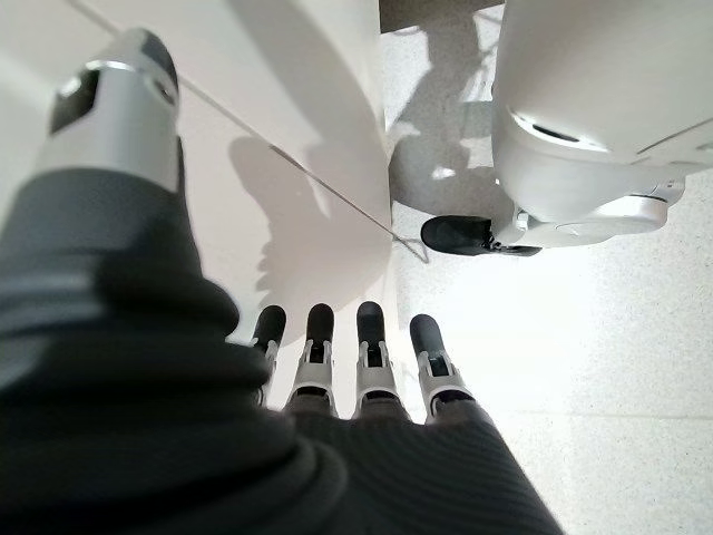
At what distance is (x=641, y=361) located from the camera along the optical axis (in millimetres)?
550

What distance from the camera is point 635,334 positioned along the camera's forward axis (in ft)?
1.820

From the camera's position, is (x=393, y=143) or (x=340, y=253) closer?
(x=340, y=253)

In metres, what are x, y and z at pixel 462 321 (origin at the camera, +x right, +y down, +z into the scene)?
(0.222, 0.127, 0.600)

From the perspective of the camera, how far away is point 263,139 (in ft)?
0.625

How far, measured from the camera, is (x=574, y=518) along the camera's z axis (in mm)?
551

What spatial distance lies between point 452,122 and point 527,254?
0.265 m

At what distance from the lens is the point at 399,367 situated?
24.06 inches

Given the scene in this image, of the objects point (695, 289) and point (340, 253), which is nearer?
point (340, 253)

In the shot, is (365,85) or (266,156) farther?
(365,85)

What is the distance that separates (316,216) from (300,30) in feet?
0.425

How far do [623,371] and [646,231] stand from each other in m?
0.354

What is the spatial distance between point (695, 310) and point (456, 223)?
14.50 inches

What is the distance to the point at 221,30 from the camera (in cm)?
15.6

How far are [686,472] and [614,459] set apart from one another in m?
0.098

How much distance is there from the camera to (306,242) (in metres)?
0.240

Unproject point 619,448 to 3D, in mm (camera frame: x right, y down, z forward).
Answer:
(439, 308, 548)

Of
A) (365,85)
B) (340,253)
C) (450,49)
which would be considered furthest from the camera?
(450,49)

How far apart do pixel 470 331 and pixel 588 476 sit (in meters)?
0.269

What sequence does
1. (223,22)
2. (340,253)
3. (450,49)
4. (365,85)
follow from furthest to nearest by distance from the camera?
(450,49) → (365,85) → (340,253) → (223,22)

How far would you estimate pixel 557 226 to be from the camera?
0.340m

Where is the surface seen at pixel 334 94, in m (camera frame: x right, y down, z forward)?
(0.002, -0.140, 0.322)

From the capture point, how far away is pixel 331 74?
1.041 ft
